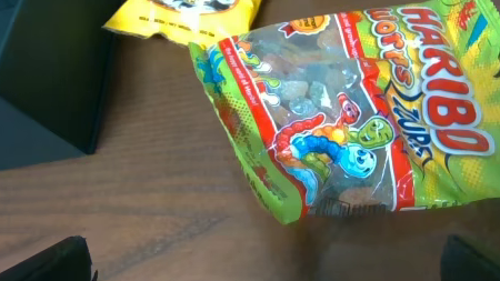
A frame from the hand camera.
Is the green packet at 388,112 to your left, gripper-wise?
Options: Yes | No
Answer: No
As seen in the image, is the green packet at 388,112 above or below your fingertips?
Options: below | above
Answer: above
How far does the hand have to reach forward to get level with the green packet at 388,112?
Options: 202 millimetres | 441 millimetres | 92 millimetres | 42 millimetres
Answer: 92 millimetres
